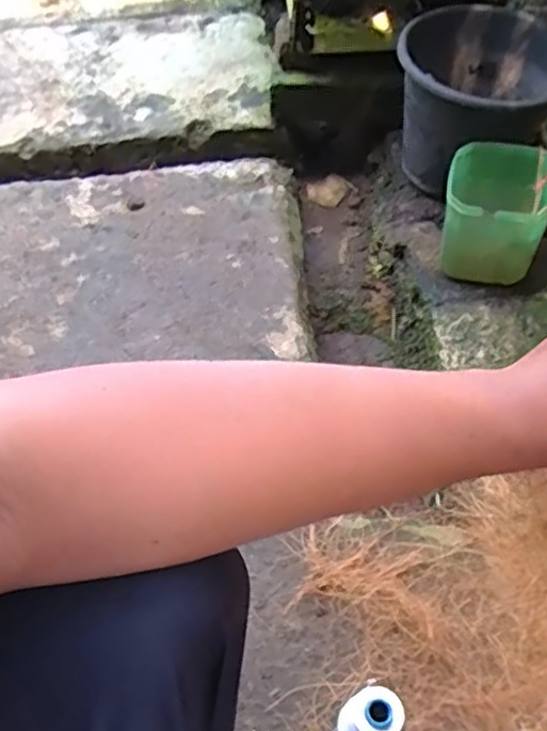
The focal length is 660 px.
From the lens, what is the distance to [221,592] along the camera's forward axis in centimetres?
30.2

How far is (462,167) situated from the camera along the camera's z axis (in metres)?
1.059

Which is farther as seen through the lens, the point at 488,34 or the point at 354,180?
the point at 354,180

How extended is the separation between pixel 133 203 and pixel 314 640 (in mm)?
804

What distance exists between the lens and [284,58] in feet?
4.026

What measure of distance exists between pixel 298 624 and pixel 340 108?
967mm

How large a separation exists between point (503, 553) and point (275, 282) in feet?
1.735

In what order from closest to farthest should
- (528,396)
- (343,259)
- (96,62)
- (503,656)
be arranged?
(528,396) → (503,656) → (343,259) → (96,62)

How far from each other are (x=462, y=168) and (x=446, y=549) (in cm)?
59.3

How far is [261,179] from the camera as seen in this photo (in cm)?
119.6

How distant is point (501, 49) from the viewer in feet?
3.795

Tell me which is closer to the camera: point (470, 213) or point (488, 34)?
point (470, 213)

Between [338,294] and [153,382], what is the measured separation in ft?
3.035

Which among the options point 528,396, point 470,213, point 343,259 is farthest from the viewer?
point 343,259

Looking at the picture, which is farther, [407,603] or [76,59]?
[76,59]

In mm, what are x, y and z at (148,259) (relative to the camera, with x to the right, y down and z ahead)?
(-204, -168, 1093)

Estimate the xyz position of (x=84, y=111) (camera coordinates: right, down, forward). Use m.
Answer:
(-0.366, -0.483, 1.325)

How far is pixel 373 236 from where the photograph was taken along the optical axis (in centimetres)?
121.6

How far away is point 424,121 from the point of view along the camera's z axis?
1095 mm

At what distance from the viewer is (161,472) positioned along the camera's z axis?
0.270 metres

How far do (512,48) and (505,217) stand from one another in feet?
1.190

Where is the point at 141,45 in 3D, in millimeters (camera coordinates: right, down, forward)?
(-270, -638, 1409)

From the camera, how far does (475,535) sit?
2.596 feet
